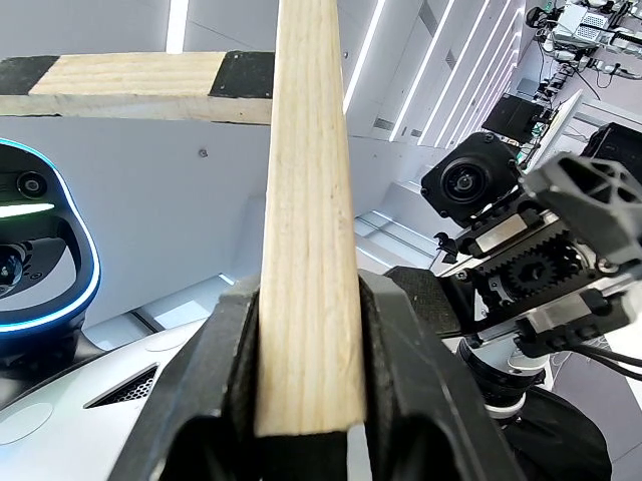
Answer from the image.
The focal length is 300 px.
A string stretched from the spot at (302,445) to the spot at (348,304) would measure 1.2 in.
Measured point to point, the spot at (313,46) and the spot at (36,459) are 6.7 in apart.
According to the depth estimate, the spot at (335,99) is 4.1 in from the camera.
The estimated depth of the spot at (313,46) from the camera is 4.5 in.
